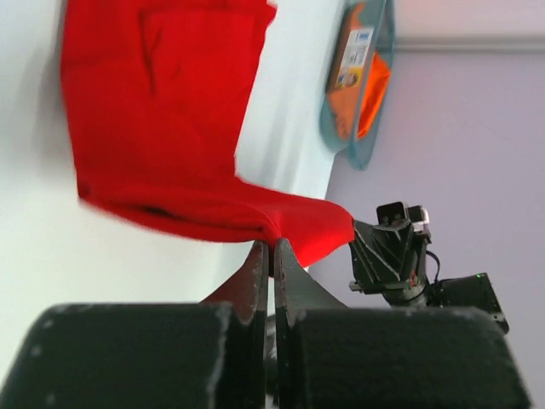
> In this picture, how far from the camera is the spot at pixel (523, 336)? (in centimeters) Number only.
67.4
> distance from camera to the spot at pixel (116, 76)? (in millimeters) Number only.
237
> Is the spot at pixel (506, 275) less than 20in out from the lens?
No
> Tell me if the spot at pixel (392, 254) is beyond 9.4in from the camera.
Yes
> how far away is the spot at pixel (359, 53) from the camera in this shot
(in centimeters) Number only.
64.8
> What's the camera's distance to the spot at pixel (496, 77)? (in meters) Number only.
0.774
